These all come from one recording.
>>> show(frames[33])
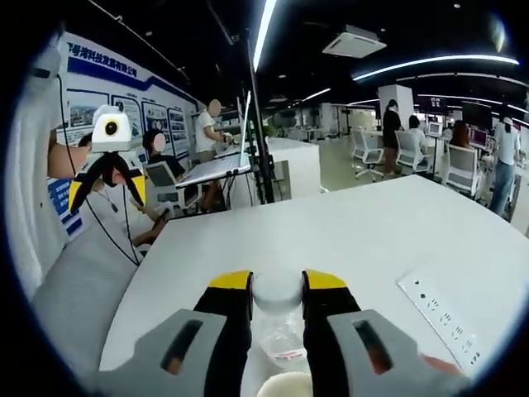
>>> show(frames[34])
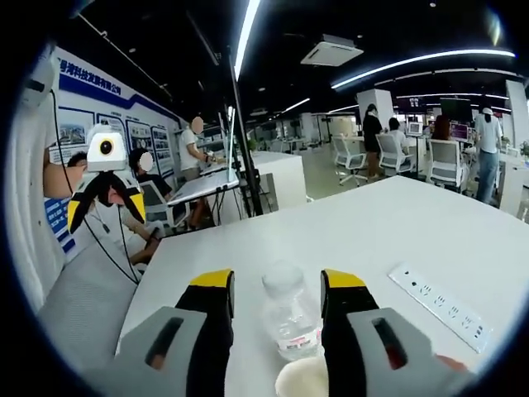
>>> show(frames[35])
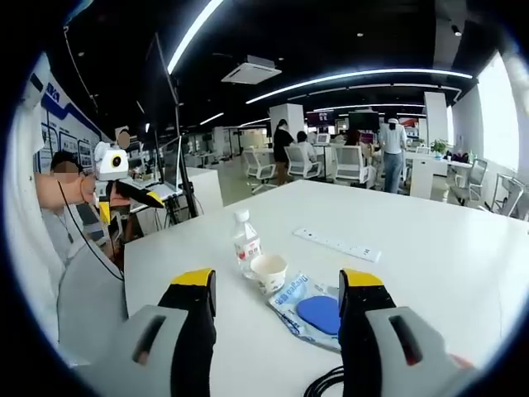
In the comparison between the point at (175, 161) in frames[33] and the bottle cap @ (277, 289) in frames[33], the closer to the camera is the bottle cap @ (277, 289) in frames[33].
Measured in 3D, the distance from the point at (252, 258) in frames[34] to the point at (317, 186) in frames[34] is 2964 mm.
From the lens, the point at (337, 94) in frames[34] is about 4760 mm away.
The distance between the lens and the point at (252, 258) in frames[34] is 407 mm.
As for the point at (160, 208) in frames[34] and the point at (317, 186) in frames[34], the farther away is the point at (317, 186) in frames[34].
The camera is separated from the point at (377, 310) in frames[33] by 192 mm.
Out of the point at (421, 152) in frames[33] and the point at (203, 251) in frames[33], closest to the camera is the point at (203, 251) in frames[33].
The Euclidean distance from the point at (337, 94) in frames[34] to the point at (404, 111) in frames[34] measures 2870 mm.
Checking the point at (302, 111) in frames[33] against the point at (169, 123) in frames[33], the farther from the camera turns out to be the point at (302, 111) in frames[33].
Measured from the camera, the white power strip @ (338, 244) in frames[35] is 492 mm away.
